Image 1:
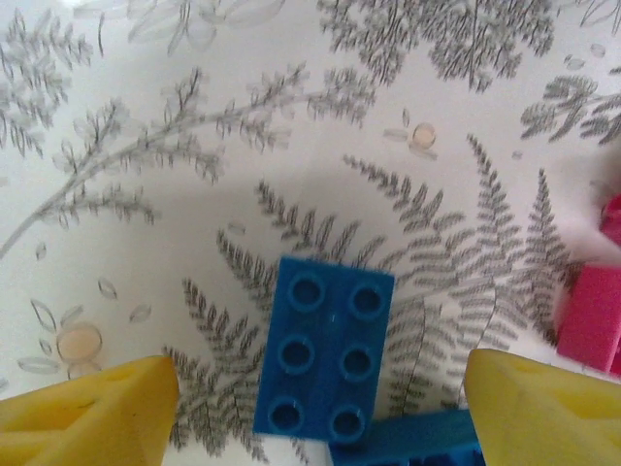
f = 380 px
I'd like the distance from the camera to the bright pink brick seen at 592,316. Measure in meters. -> 0.115m
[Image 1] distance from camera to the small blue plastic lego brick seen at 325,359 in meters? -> 0.100m
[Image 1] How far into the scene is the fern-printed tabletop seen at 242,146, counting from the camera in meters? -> 0.119m
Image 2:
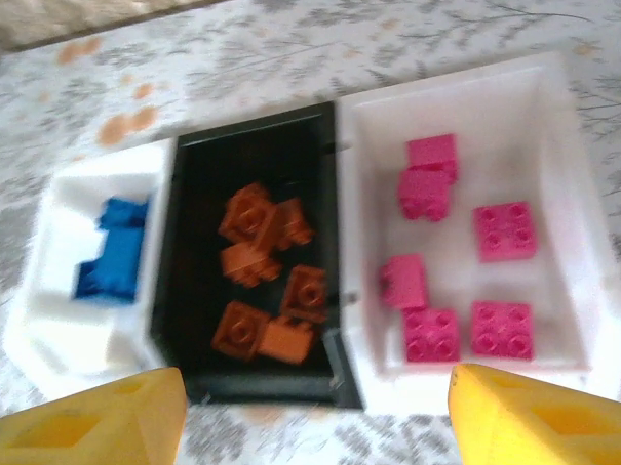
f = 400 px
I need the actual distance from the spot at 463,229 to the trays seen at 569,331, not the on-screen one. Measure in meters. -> 0.087m
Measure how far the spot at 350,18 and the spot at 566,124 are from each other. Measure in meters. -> 0.245m
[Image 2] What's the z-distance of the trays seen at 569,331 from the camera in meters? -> 0.211m
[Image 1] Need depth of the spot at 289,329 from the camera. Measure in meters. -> 0.100m
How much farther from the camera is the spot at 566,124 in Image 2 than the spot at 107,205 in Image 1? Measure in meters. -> 0.080m
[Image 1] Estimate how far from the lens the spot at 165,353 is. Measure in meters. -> 0.115m
